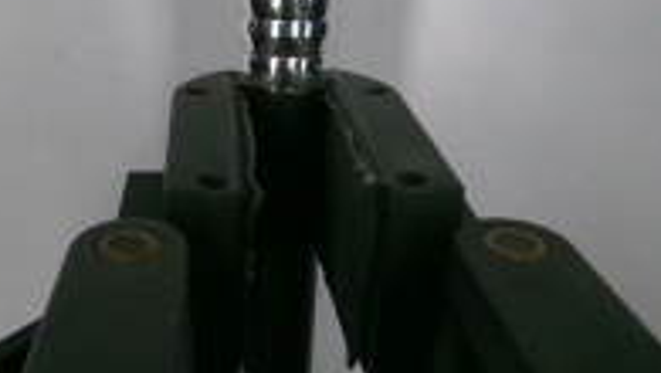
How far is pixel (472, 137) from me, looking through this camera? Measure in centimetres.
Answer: Roughly 13.0 centimetres.
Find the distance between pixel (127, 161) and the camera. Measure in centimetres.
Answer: It's roughly 12.4 centimetres from the lens.
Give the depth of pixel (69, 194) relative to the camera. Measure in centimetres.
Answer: Roughly 12.3 centimetres from the viewpoint.
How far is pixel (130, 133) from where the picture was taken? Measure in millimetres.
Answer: About 123 millimetres.
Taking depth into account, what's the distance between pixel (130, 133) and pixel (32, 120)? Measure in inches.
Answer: Straight line: 0.7 inches.
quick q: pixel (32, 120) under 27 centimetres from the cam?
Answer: Yes.
